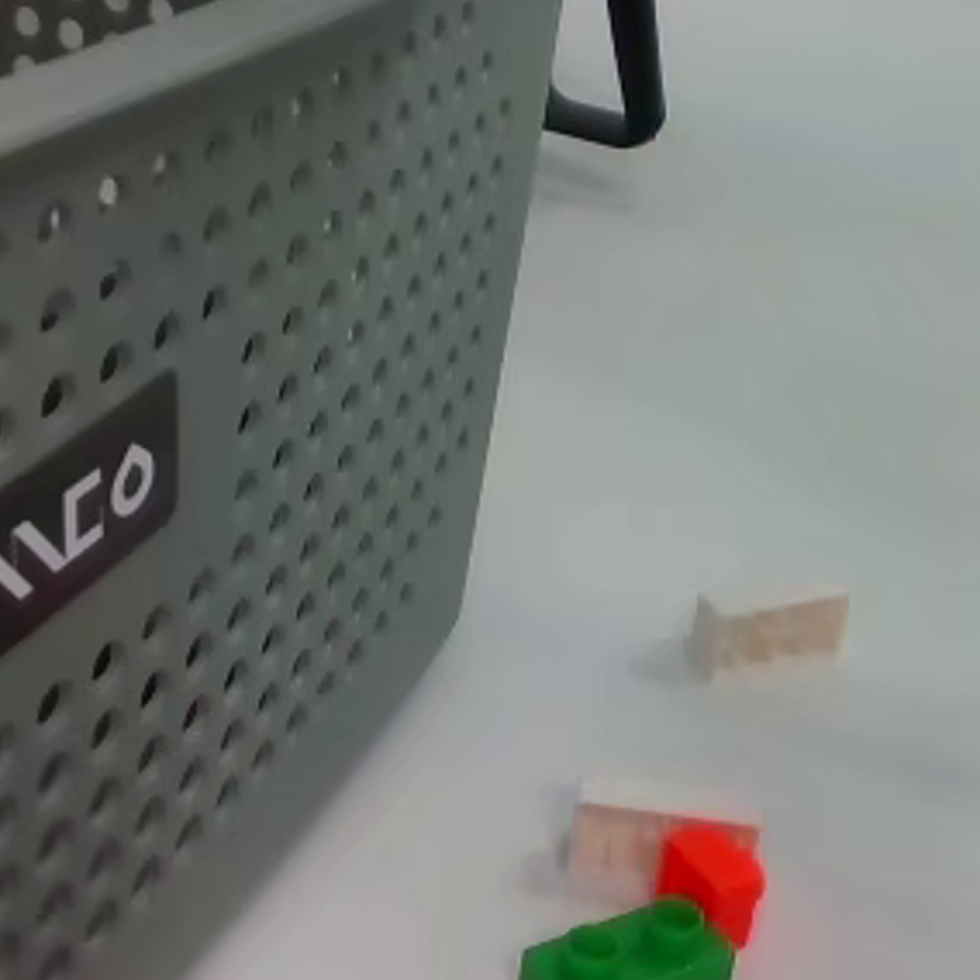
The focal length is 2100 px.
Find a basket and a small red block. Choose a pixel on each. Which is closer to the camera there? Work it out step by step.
Basket: at (67, 384), depth ≈ 23.1 cm
Small red block: at (712, 867), depth ≈ 34.2 cm
Depths: 23.1 < 34.2
Answer: basket
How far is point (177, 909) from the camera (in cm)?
29.8
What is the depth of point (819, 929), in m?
0.356
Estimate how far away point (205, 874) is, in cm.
30.4
